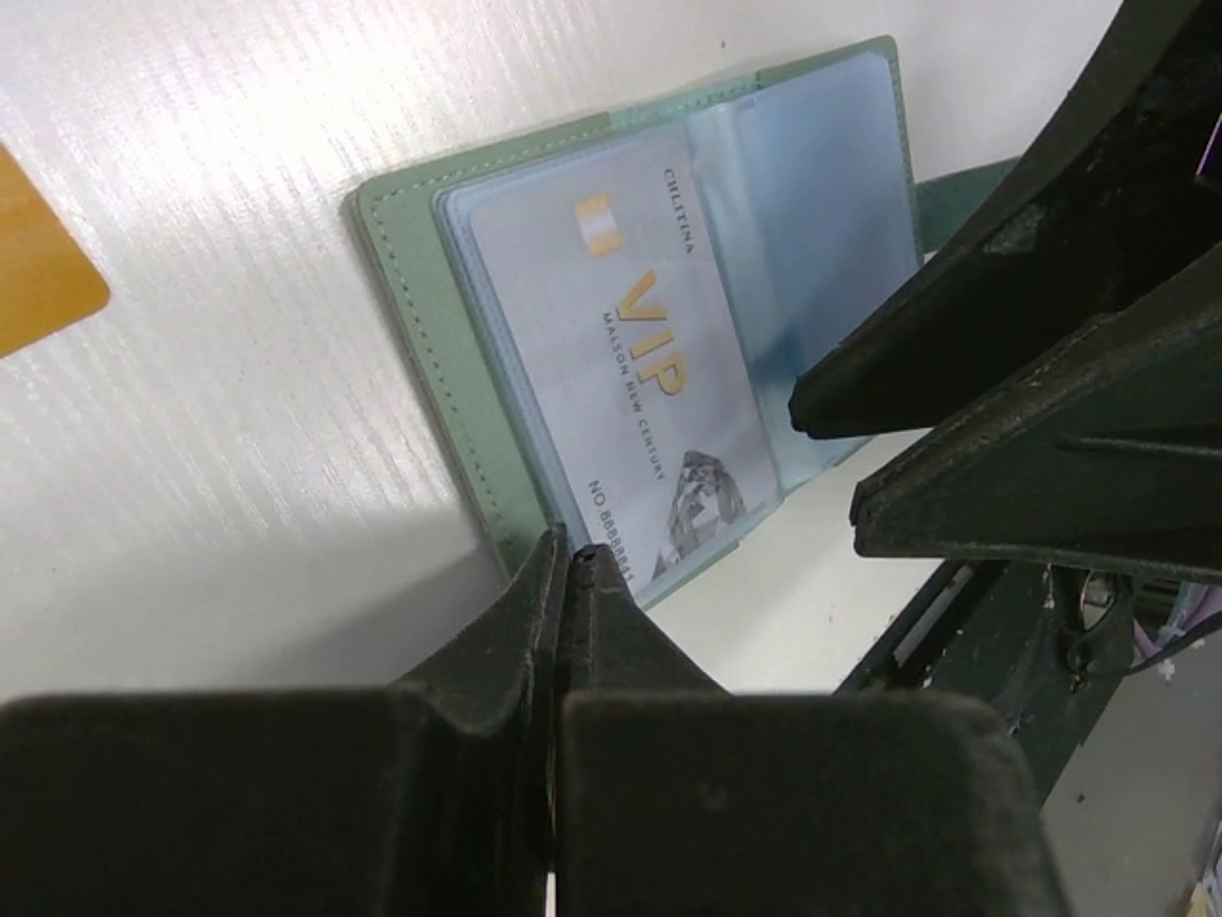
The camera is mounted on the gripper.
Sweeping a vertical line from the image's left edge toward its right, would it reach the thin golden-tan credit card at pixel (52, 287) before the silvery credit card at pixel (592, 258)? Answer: yes
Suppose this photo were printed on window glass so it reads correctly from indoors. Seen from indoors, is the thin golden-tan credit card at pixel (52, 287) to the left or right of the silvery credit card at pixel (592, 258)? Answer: left
